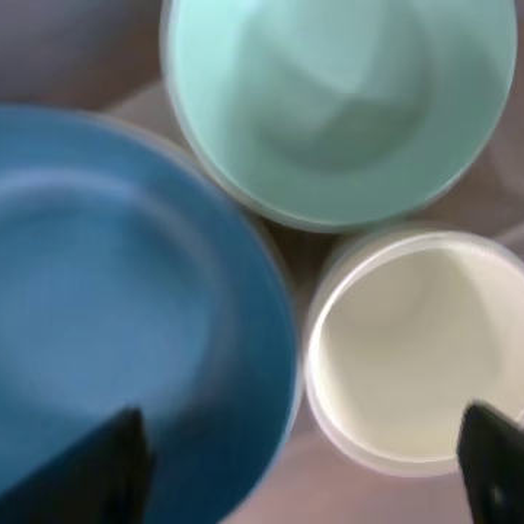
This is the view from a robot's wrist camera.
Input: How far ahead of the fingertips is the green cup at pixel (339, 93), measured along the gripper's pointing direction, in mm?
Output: The forward offset of the green cup at pixel (339, 93) from the gripper's fingertips along the approach axis is 159 millimetres.
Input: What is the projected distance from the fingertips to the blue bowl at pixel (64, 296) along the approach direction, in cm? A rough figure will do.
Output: The forward offset of the blue bowl at pixel (64, 296) from the gripper's fingertips along the approach axis is 13 centimetres.
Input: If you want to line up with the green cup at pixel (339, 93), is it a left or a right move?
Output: Compared with the jaws, the green cup at pixel (339, 93) is off to the right.
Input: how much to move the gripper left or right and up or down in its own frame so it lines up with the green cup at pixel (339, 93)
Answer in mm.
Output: The sideways and vertical offset from the gripper's axis to the green cup at pixel (339, 93) is 14 millimetres to the right and 46 millimetres up.
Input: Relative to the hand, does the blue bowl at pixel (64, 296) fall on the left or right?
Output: With respect to the fingers, the blue bowl at pixel (64, 296) is located on the left.
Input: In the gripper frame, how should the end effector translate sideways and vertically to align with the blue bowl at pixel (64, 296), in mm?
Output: Aligning the claw with the blue bowl at pixel (64, 296) in gripper coordinates takes 119 millimetres to the left and 43 millimetres down.
